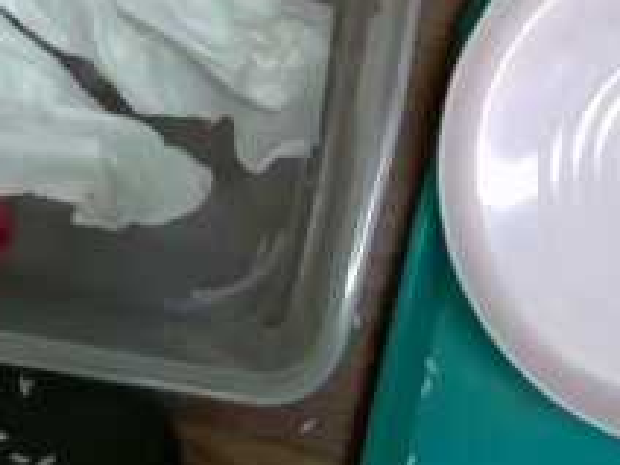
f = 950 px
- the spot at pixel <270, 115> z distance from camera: 31 centimetres
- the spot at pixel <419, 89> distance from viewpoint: 34 centimetres
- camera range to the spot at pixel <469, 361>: 33 centimetres
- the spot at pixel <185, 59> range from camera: 31 centimetres
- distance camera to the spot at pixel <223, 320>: 33 centimetres
